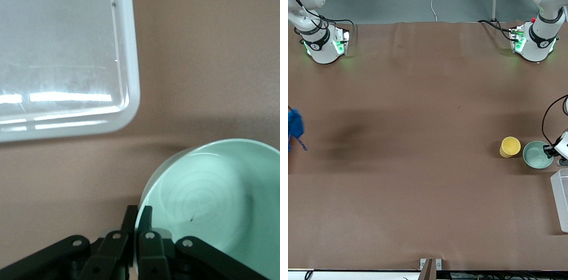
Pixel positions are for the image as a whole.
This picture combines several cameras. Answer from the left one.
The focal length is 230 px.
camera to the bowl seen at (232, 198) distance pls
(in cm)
From the viewpoint of this photo, the bowl seen at (232, 198) is 17.3 centimetres away.
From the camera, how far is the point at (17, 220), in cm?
In camera coordinates, the point at (17, 220) has a depth of 20.1 centimetres.
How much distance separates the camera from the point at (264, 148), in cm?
The distance from the camera to the point at (264, 148) is 13.6 centimetres.
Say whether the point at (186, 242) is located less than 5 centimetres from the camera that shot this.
No
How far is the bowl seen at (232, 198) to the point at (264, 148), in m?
Measured in 3D, the distance from the bowl seen at (232, 198) to the point at (264, 148) is 0.055 metres.
